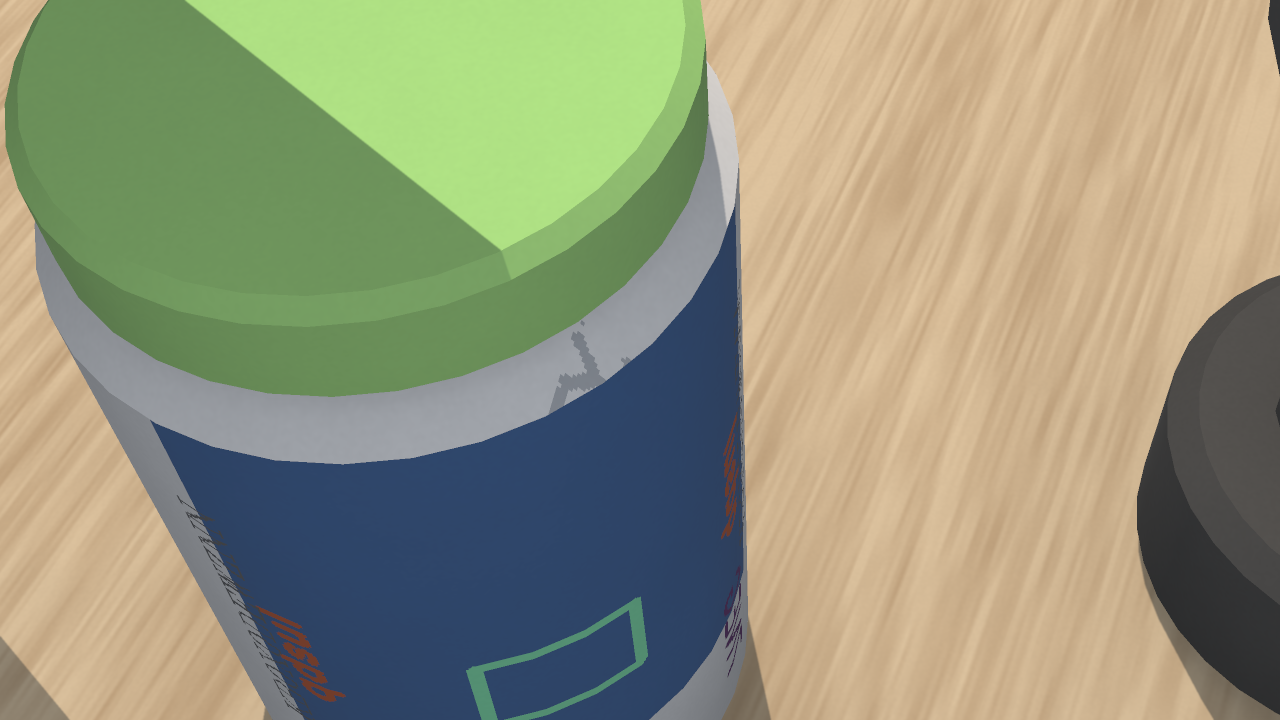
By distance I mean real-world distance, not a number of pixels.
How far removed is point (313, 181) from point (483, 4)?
1.12 inches

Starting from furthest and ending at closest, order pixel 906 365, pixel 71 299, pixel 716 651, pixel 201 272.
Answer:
pixel 906 365, pixel 716 651, pixel 71 299, pixel 201 272

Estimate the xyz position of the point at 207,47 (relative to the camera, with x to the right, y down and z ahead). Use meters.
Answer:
(-0.045, -0.032, 0.174)

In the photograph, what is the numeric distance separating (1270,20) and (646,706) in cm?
11.9

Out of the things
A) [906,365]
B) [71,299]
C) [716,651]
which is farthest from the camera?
[906,365]

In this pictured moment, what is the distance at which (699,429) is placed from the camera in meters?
0.20

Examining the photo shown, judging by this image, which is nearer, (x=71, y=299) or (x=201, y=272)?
(x=201, y=272)

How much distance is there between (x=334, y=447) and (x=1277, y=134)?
0.24 metres

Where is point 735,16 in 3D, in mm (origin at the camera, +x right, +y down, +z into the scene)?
(21, -75, 367)

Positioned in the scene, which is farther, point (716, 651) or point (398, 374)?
point (716, 651)

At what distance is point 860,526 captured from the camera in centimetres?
28.8

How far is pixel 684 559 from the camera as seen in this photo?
212 mm

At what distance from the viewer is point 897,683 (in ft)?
0.89

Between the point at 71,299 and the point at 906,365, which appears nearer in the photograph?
the point at 71,299

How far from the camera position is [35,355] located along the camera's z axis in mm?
322

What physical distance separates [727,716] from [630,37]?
13.3 centimetres

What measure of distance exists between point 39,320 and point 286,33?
0.571 feet

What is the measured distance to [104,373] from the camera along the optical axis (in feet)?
0.57

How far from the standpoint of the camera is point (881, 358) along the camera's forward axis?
0.31 metres

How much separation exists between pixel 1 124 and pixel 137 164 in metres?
0.22

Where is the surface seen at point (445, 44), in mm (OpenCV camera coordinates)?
(-20, -32, 172)

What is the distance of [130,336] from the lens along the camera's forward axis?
166 millimetres

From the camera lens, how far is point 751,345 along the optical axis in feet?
1.03
